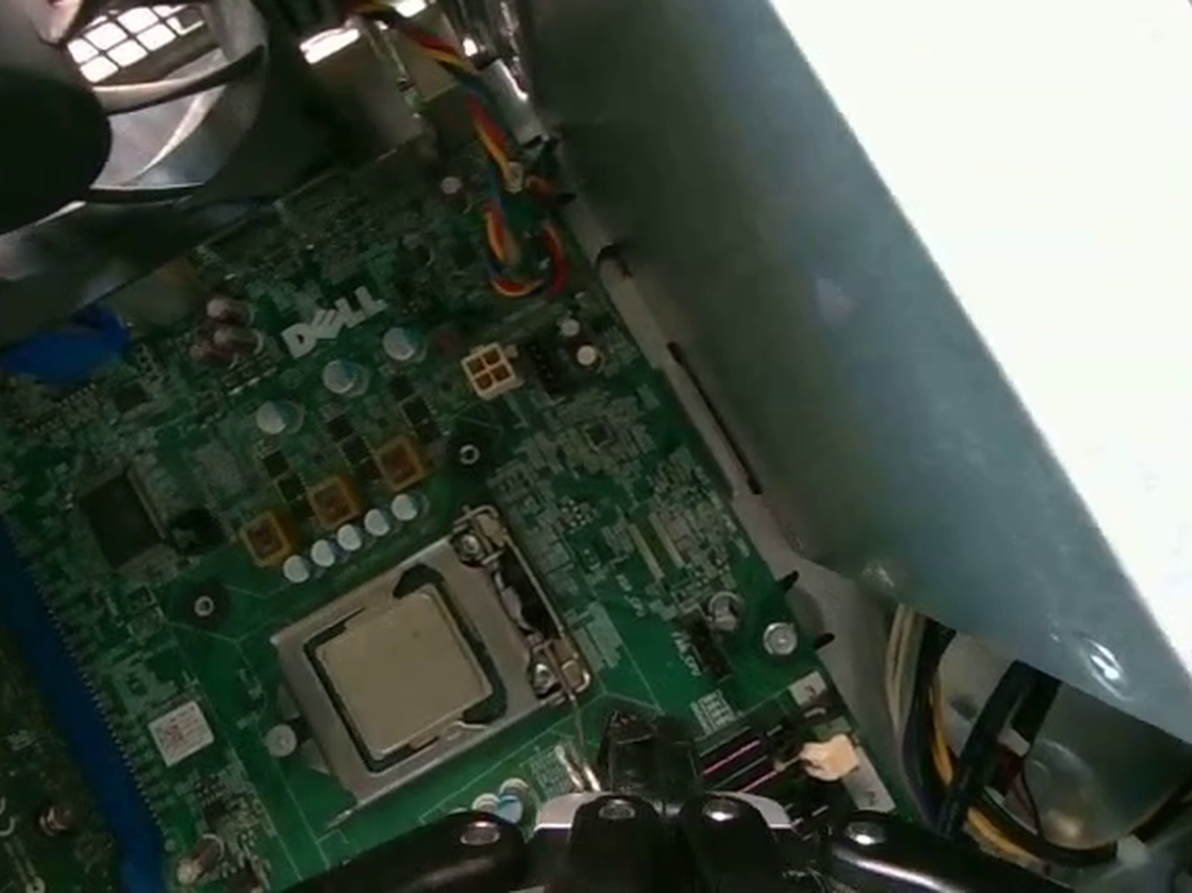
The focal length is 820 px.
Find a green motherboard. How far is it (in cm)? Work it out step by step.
Pixel: (210, 509)
Edge pixels: (97, 709), (668, 385)
Span in the image = √((668 − 97)² + (709 − 385)²) = 657 px
Real span ≈ 16.3 cm
Distance from the camera = focal length × real span ÷ span in the image = 820 × 16.3 ÷ 657 = 20.3 cm
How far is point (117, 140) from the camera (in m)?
0.144
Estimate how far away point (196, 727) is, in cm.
20.1
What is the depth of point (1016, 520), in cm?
7.5
